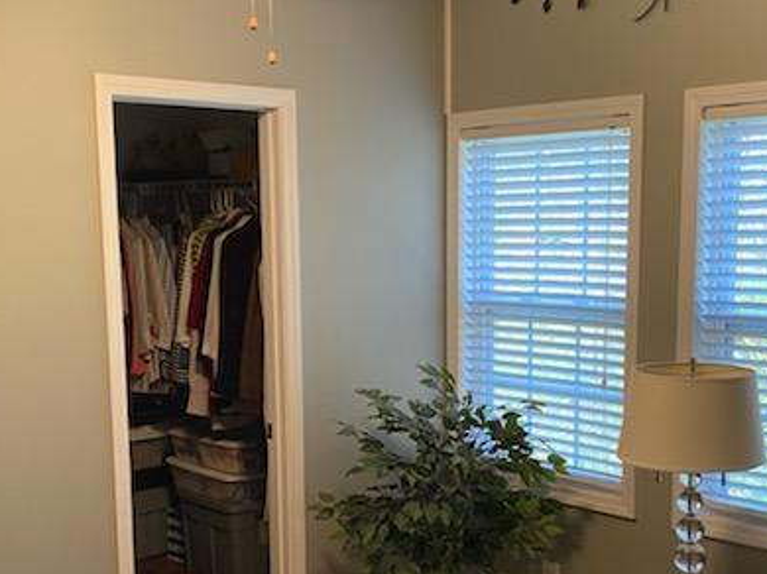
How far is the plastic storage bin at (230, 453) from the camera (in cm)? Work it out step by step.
Edges: (198, 454), (263, 460)
True size ~ 29.2 cm
Size in pixels = sqrt((263 - 198)**2 + (460 - 454)**2) = 65 px
Focal length ~ 1180 px
Depth = focal length * true size / size in pixels = 1180 * 29.2 / 65 = 530.1 cm
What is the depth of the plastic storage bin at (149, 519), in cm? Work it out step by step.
Edges: (150, 488), (153, 559)
True size ~ 35.0 cm
Size in pixels = sqrt((153 - 150)**2 + (559 - 488)**2) = 71 px
Depth = focal length * true size / size in pixels = 1180 * 35.0 / 71 = 581.7 cm
